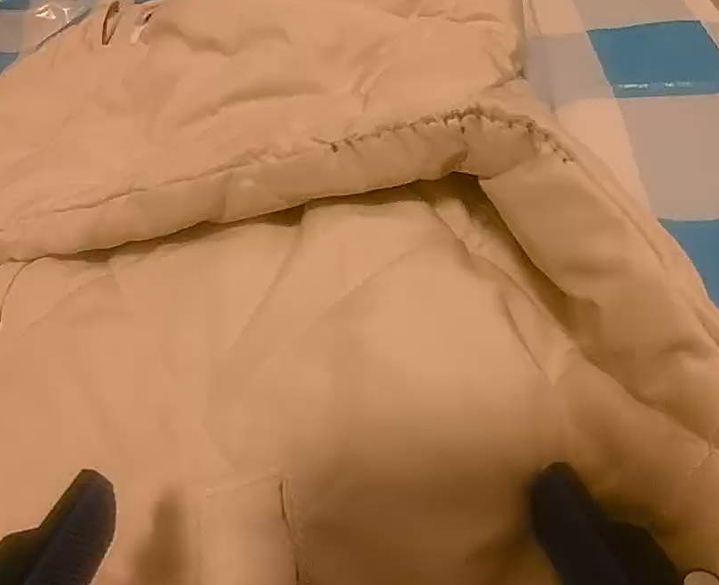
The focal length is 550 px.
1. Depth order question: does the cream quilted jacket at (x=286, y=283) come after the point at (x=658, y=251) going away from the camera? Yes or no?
Yes.
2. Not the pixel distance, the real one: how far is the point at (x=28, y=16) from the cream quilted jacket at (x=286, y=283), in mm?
552 millimetres.
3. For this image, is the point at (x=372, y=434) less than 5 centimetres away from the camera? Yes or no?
No.
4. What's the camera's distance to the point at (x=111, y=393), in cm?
16.7 centimetres.
